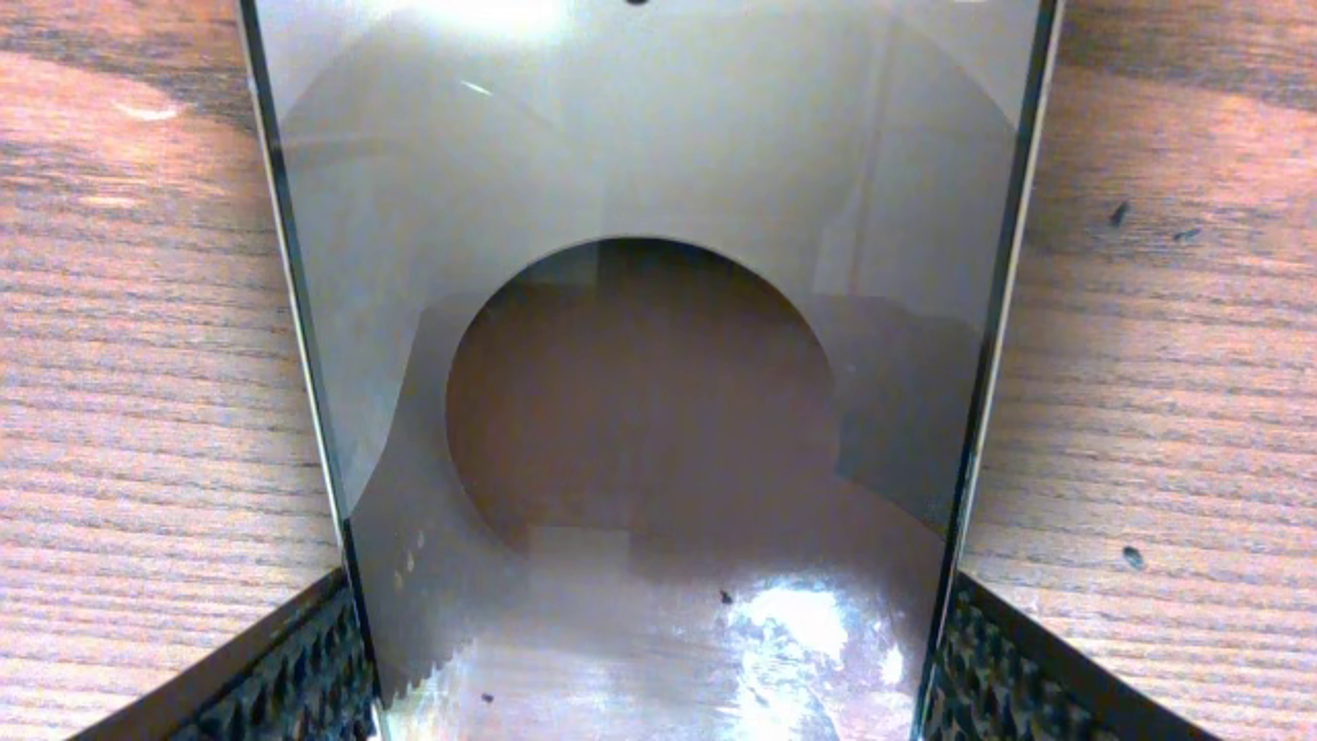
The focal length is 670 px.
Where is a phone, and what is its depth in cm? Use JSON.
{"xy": [651, 213], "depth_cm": 7.5}
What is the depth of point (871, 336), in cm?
8.0
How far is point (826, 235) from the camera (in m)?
0.076
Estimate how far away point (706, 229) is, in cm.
7.5
